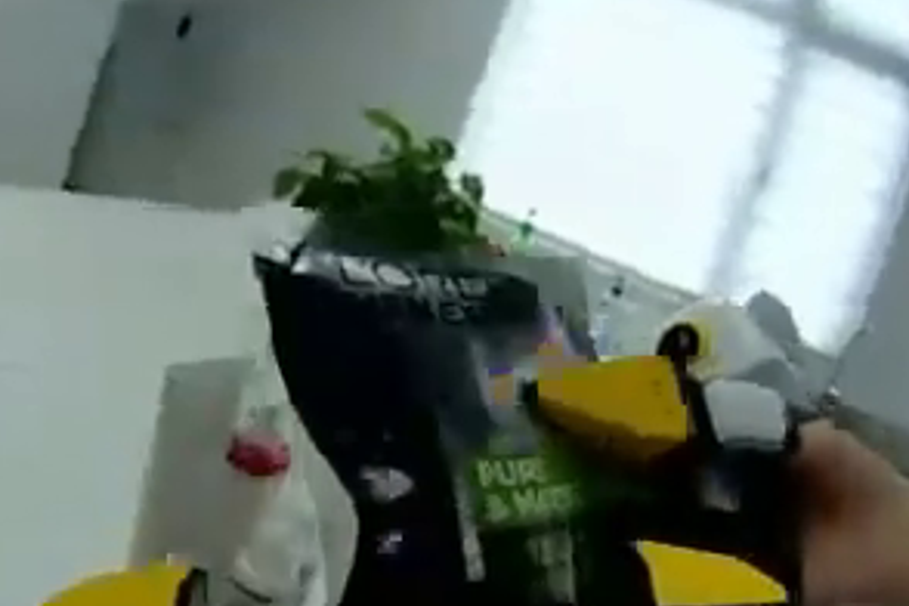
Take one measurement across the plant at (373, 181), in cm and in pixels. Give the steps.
Physical size ≈ 32.2 cm
Endpoints: (311, 153), (477, 229)
Size in the image = sqrt((477 - 311)^2 + (229 - 153)^2) = 183 px
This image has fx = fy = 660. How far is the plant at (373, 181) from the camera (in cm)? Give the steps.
Depth = focal length * physical size / size in the image = 660 * 32.2 / 183 = 116.1 cm
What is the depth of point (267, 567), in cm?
29.3
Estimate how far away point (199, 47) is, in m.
3.333
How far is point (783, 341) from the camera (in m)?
0.264
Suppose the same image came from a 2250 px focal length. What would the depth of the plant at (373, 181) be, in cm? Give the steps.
Depth = focal length * physical size / size in the image = 2250 * 32.2 / 183 = 395.9 cm
